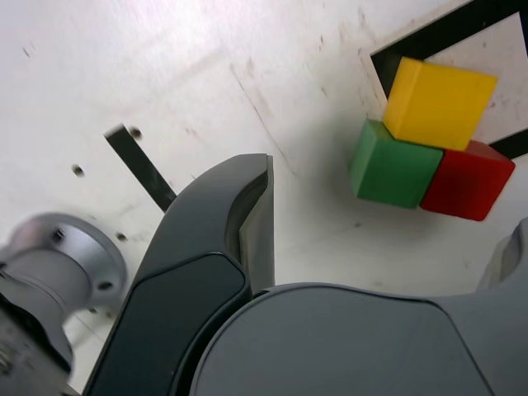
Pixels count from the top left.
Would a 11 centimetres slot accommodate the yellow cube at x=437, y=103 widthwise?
yes
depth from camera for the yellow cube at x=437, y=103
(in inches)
6.8 inches
